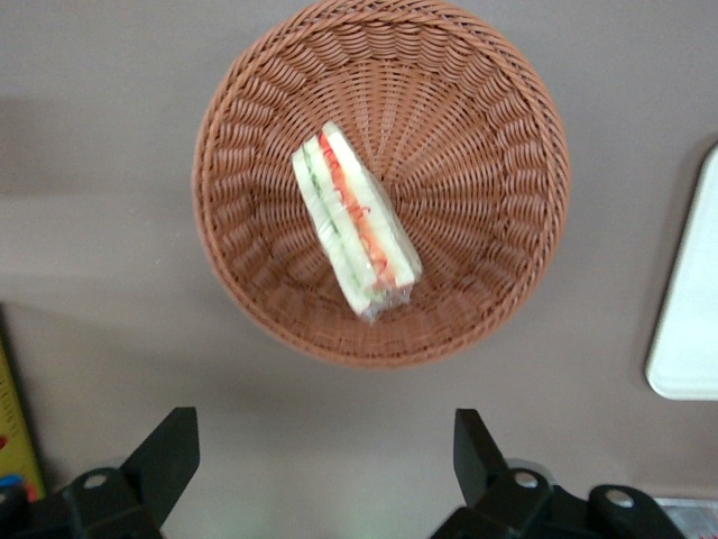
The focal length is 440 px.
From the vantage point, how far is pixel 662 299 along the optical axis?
0.420 metres

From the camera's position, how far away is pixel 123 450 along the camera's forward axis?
50.8 centimetres

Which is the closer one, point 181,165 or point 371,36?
point 371,36

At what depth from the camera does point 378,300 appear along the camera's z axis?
11.46 inches

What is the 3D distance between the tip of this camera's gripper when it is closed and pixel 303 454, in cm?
37.7

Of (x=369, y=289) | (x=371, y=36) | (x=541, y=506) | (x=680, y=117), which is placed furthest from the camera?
(x=680, y=117)

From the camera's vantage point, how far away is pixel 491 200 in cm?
38.0

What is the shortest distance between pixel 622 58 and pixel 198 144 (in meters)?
0.341

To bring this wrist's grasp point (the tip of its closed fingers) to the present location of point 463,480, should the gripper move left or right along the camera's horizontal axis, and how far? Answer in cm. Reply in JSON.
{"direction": "right", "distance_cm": 4.3}

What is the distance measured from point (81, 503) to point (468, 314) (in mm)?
333

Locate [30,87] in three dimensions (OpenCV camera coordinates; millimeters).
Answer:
(-281, -160, 368)

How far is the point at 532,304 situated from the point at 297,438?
29.4 cm

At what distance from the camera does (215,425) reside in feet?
1.610

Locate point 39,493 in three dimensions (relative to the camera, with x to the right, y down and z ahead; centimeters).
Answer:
(-37.6, 25.4, 50.7)

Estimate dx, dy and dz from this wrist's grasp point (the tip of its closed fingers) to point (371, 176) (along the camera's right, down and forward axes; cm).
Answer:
(1.9, -12.6, 16.1)

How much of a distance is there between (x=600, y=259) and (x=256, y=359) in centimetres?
35.6

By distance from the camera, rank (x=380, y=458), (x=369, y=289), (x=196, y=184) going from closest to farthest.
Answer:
(x=369, y=289), (x=196, y=184), (x=380, y=458)

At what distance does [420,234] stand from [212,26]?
241 mm

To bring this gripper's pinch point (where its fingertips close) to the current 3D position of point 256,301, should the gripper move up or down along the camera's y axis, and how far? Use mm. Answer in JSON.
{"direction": "up", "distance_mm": 30}

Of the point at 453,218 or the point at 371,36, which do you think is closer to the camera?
the point at 371,36

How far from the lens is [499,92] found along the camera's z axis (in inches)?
12.74

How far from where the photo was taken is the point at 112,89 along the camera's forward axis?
1.202 feet

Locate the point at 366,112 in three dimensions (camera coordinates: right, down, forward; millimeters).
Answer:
(3, -133, 356)

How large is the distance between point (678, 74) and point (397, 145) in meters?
0.232

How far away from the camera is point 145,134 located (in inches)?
14.92

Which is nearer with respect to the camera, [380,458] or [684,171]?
[684,171]

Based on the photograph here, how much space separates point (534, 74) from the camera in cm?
30.2
